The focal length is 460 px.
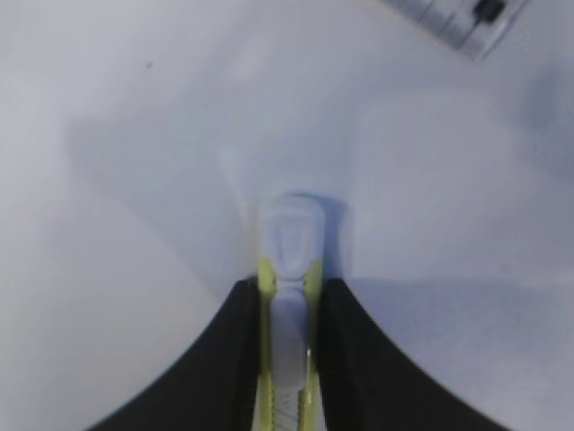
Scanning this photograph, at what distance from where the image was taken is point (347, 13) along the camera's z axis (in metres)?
0.093

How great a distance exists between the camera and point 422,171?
10.4 cm

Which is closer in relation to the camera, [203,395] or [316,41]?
[203,395]

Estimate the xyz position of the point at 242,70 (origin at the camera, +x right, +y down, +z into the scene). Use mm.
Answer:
(-10, -32, 100)

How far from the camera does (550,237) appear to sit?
0.106 metres

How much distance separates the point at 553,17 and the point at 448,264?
57 millimetres

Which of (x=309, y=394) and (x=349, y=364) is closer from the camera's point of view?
(x=349, y=364)

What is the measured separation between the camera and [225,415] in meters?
0.067

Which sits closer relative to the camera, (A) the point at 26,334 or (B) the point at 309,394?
(B) the point at 309,394

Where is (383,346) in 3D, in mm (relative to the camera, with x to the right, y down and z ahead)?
(18, 24, 86)

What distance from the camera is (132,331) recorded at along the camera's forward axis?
132 mm

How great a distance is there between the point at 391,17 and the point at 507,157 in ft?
0.129

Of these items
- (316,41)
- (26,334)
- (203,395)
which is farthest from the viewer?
(26,334)

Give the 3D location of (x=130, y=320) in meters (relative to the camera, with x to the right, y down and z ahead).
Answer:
(-0.043, 0.029, 0.130)

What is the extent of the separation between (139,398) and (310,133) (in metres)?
0.062

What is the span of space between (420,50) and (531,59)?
22 mm

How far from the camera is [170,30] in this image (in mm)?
99

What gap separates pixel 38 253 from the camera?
12.5 cm

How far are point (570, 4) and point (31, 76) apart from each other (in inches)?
4.55

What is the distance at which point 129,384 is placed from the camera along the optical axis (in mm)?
140

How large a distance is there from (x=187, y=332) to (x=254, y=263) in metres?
0.030

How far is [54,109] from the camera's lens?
0.109 m

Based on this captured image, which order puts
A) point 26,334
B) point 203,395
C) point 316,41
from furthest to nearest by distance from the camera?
point 26,334 > point 316,41 > point 203,395
